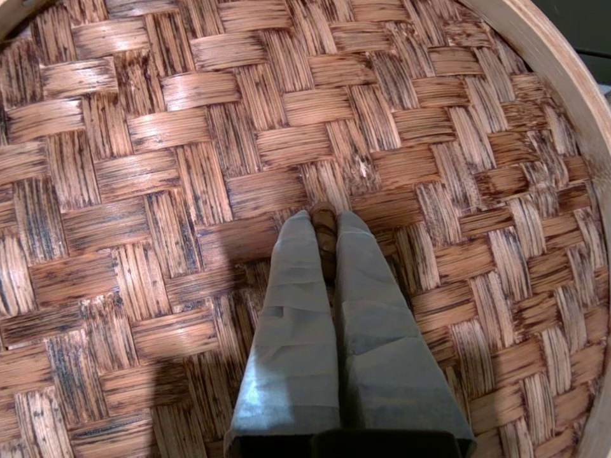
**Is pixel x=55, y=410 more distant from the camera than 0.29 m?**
No

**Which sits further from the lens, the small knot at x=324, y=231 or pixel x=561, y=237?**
Pixel x=561, y=237

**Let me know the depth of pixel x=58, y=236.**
About 12.4 cm

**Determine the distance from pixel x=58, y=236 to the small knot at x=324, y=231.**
About 8.4 cm

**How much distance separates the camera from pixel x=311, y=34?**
About 14.6 cm

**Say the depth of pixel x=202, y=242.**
About 13.2 cm

